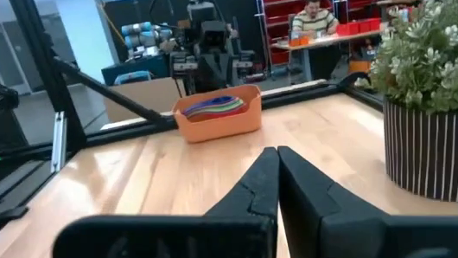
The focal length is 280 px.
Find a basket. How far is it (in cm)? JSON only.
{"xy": [206, 130], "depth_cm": 60.1}
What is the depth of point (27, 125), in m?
3.053
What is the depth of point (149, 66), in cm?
252.3
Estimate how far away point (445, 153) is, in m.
0.302
